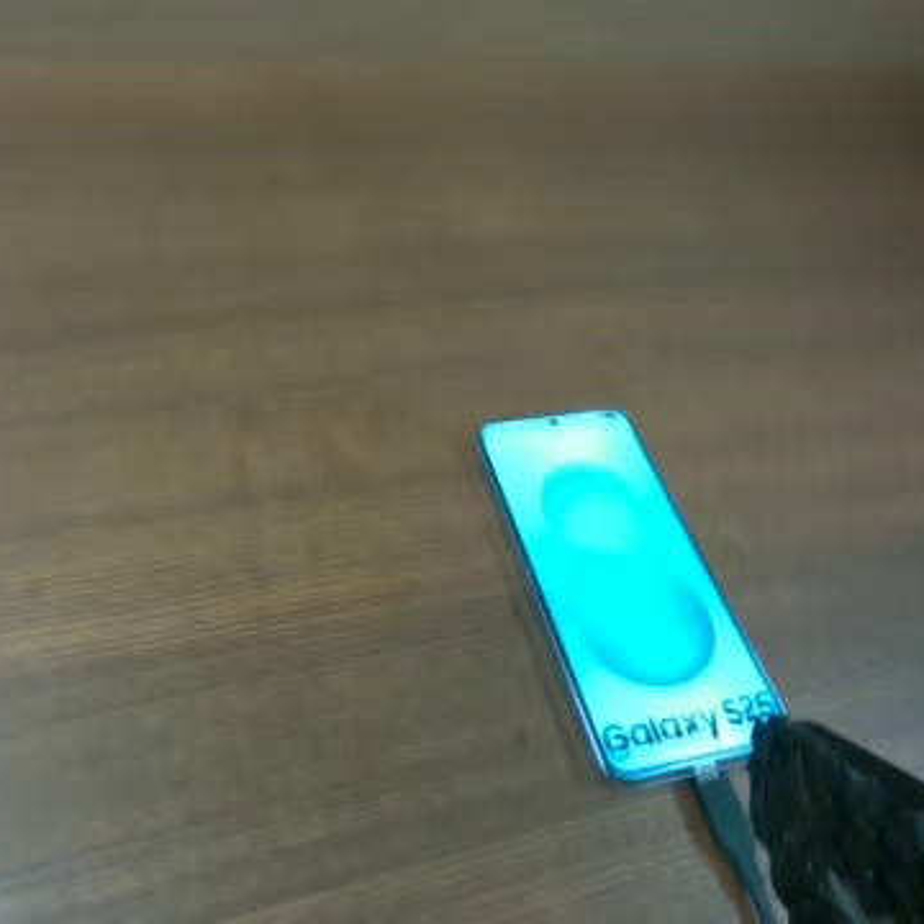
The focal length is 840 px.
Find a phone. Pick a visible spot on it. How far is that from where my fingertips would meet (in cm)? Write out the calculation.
Where the fingertips would meet: pixel (373, 758), depth ≈ 9.5 cm
Phone: pixel (663, 666), depth ≈ 28.5 cm
Ahead = object depth - fingertip depth = 28.5 - 9.5 = 19.0 cm
Right of the fingertips ≈ 9.8 cm
Down from the fingertips ≈ 3.6 cm
Total distance = sqrt(ahead^2 + right^2 + down^2) = sqrt(19.0^2 + 9.8^2 + 3.6^2) = 21.7 cm
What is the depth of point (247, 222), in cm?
41.9
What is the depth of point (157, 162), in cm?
43.9
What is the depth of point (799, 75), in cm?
61.9
